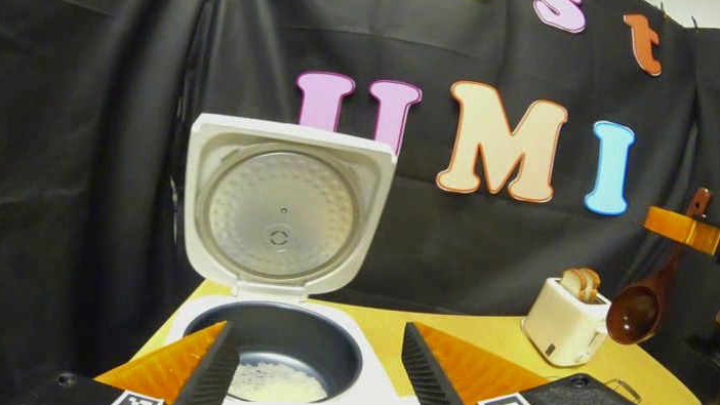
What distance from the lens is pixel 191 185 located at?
1.029 feet

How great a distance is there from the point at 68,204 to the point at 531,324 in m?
0.971

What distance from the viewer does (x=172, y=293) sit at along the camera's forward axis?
0.765m

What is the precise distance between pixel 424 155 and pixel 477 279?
0.393 metres

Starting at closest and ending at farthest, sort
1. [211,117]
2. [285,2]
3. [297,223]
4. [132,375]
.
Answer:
[132,375] < [211,117] < [297,223] < [285,2]

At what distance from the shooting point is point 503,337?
24.45 inches

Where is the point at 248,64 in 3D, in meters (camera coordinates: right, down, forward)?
(-0.271, -0.392, 0.714)

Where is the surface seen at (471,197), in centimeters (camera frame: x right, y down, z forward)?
(27.0, -1.2, 76.2)

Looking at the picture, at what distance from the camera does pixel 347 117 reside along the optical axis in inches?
29.35

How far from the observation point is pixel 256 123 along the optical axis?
31.6 cm

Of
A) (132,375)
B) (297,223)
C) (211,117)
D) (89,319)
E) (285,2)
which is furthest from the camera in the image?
(285,2)

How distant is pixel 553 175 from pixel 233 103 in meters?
0.826

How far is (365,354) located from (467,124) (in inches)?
23.57

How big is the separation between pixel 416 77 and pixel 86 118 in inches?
27.38

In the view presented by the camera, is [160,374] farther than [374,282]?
No

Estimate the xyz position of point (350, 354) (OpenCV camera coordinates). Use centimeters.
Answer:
(-0.6, 19.4, 33.3)

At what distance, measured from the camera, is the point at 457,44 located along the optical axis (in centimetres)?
67.6

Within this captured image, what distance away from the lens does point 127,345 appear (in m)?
0.598

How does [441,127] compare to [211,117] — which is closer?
[211,117]

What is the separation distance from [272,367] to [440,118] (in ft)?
2.138

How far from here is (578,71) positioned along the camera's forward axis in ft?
2.199

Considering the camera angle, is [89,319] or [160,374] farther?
[89,319]

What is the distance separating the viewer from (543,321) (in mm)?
588
